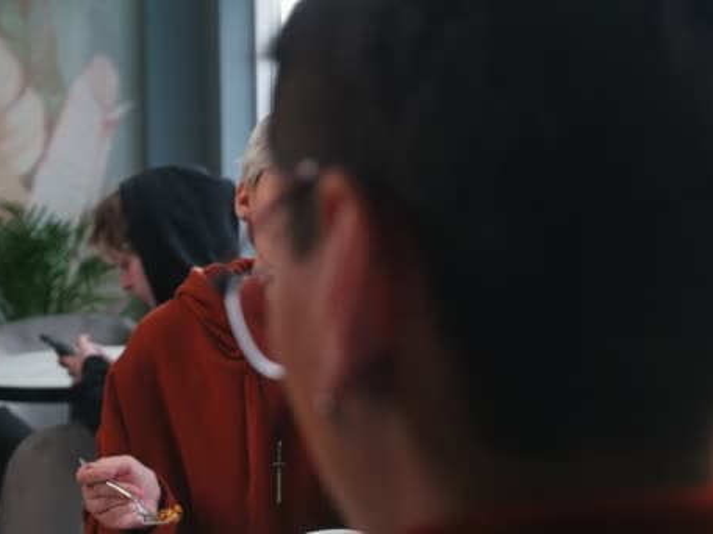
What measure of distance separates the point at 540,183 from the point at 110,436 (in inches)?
50.1

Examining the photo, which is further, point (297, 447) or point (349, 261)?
point (297, 447)

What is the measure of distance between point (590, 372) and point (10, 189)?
15.3ft

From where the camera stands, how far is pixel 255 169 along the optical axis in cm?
156

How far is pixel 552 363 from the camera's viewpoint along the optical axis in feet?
1.35

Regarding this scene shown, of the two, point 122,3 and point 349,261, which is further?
point 122,3

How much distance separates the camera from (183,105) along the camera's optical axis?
4.82 m

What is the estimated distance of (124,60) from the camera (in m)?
4.85

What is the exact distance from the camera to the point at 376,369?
43 centimetres

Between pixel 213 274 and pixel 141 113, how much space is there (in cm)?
358

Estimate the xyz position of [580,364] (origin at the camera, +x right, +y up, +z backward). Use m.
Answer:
(0.09, -0.04, -0.41)

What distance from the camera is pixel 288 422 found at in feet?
5.04

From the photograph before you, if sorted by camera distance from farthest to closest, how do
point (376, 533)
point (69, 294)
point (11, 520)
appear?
point (69, 294)
point (11, 520)
point (376, 533)

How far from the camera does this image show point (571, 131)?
39 cm

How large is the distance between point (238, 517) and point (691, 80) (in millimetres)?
1230

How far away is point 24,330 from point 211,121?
1.31m

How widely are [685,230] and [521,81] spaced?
3.4 inches

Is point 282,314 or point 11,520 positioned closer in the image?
point 282,314

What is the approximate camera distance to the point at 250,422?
152 cm

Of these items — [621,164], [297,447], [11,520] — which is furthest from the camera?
[11,520]

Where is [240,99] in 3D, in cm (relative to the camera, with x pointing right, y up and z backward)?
(-51, 73, -458)

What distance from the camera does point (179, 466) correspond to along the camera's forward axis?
62.0 inches

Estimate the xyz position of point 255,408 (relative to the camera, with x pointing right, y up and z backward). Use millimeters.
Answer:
(-147, -206, -1527)
